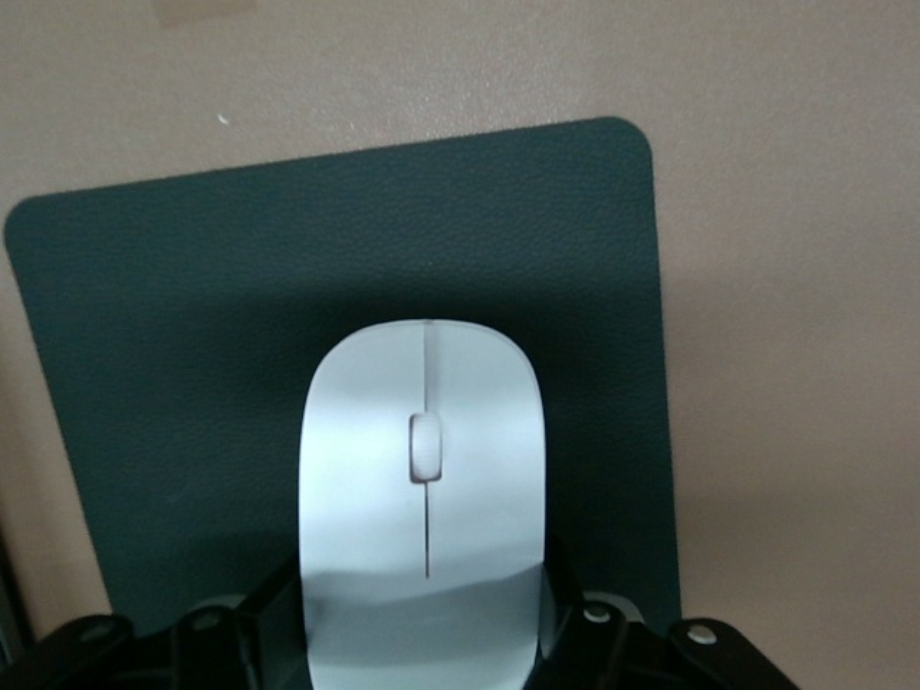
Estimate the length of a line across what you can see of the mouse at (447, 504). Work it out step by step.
True size ~ 5.8 cm
Opposite edges: (299, 504), (544, 504)
Size in pixels = 544 - 299 = 245 px
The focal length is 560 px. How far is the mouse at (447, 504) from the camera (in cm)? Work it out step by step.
Depth = focal length * true size / size in pixels = 560 * 5.8 / 245 = 13.3 cm
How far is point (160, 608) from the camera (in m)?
0.158
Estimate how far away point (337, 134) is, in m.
0.138
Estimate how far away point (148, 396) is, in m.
0.147
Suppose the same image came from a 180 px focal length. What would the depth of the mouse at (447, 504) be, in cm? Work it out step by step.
Depth = focal length * true size / size in pixels = 180 * 5.8 / 245 = 4.3 cm
